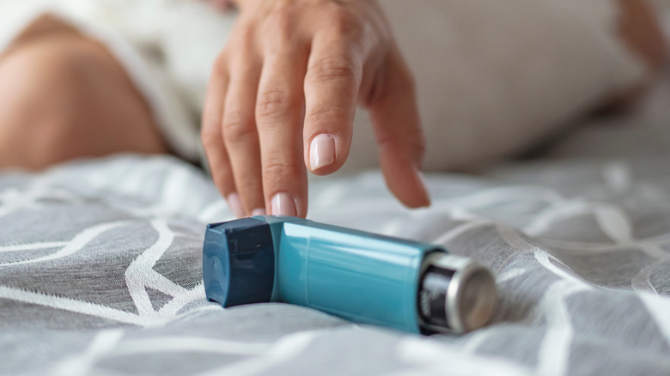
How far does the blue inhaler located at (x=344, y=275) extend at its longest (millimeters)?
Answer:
82 mm.
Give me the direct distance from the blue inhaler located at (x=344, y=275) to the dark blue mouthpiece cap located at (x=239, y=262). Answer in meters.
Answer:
0.032 m.
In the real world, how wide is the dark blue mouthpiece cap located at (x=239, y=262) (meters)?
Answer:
0.025 m.
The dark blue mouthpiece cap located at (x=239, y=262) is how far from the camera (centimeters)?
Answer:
25.9 cm.
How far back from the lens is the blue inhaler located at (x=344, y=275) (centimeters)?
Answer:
24.8 cm.
